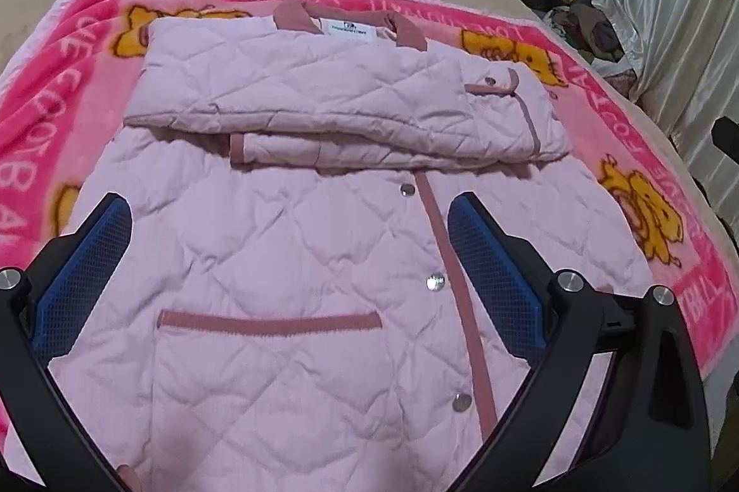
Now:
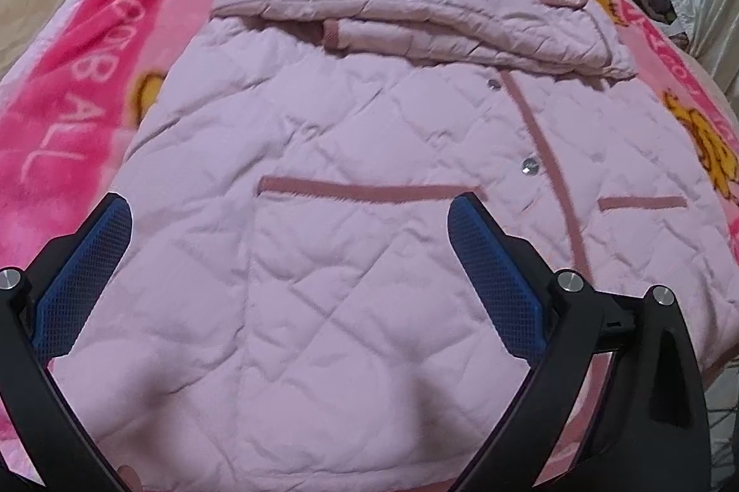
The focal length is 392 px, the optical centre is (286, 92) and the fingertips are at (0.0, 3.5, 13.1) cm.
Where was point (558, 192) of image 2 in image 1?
[461, 308]
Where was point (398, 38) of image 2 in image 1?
[305, 151]
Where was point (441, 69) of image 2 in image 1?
[350, 179]
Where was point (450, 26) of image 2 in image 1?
[361, 135]
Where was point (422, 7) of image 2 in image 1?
[330, 120]
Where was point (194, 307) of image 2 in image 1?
[107, 426]
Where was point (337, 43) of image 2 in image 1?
[242, 158]
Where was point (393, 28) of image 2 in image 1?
[300, 141]
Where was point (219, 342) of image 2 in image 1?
[130, 453]
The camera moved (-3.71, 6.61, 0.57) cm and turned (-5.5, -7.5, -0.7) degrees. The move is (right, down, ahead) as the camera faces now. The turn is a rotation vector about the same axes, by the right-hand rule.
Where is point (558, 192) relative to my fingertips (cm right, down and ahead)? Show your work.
Same point in image 1: (461, 308)
Lens distortion: too large to triangulate
Depth ≈ 22.3 cm
Right of the camera ≈ 19.4 cm
Down from the camera ≈ 7.2 cm
From the fingertips = (right, down, depth) - fingertips = (19.4, 7.2, 22.3) - (0.0, 3.5, 13.1) = (19.4, 3.7, 9.2) cm
Between the fingers? no
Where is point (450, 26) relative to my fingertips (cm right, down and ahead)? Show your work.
Same point in image 1: (361, 135)
Lens distortion: too large to triangulate
Depth ≈ 32.7 cm
Right of the camera ≈ 14.7 cm
Down from the camera ≈ -6.0 cm
From the fingertips = (right, down, depth) - fingertips = (14.7, -6.0, 32.7) - (0.0, 3.5, 13.1) = (14.7, -9.5, 19.6) cm
Between the fingers? no
